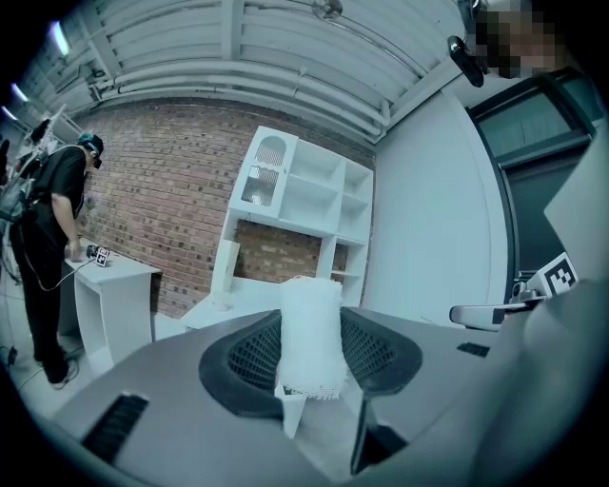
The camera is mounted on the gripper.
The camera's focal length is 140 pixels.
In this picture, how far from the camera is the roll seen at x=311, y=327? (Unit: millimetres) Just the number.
93

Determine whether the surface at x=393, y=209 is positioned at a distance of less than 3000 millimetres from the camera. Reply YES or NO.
YES.

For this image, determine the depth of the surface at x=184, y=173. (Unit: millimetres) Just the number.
898

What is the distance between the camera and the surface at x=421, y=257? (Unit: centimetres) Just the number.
91.9

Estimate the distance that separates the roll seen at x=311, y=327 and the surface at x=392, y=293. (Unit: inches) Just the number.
51.1

